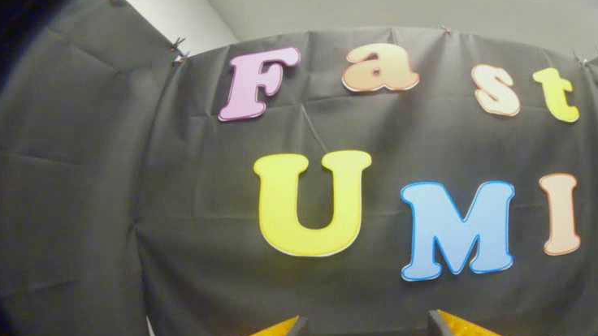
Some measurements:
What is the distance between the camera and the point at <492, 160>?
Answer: 0.639m
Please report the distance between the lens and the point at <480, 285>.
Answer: 0.540m
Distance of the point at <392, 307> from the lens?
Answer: 0.597m
